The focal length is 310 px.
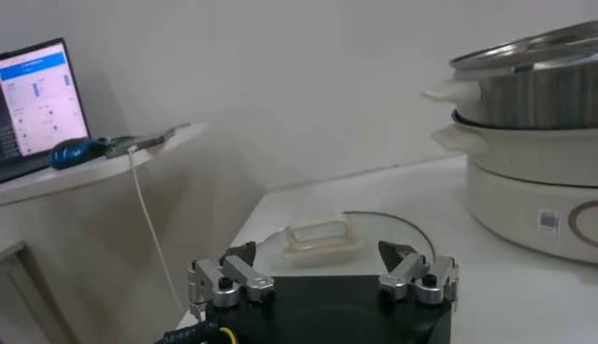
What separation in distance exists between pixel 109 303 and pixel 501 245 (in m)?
1.154

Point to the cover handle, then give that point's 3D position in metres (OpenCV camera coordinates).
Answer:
(322, 240), at (0.028, 0.089, 0.415)

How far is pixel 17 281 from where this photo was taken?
3.225ft

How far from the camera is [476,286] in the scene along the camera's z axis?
0.323 metres

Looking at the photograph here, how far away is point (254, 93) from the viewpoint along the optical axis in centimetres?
71.0

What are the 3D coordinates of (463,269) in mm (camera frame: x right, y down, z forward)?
(187, 109, 351)

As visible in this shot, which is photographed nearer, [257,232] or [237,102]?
[257,232]

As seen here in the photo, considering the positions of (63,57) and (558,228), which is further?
(63,57)

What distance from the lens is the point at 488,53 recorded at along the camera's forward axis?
1.448ft

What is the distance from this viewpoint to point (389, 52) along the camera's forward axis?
0.641 meters

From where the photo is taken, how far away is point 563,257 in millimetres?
317

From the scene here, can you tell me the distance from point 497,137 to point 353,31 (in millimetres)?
416

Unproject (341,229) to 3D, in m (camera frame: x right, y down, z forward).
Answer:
(0.056, 0.076, 0.431)

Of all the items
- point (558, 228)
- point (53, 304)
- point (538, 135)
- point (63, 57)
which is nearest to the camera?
point (538, 135)

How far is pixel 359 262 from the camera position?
410 millimetres

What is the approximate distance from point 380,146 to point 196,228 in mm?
543

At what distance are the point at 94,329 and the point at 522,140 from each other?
1.356 m

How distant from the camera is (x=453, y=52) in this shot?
0.623 m
